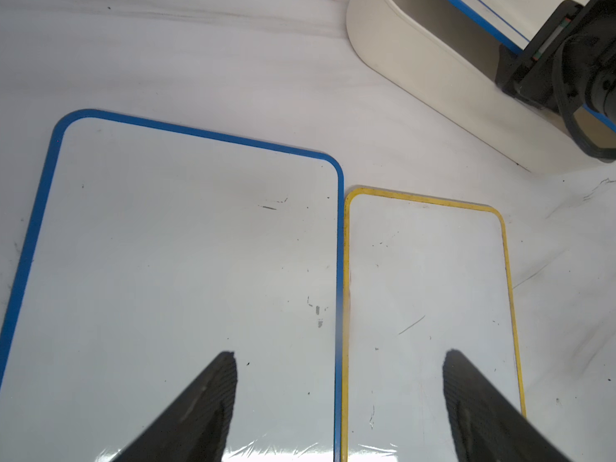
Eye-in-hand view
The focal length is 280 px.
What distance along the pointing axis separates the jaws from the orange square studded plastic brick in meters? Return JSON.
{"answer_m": null}
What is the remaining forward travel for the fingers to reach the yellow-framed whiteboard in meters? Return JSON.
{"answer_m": 0.149}
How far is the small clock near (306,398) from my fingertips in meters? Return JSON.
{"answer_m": null}
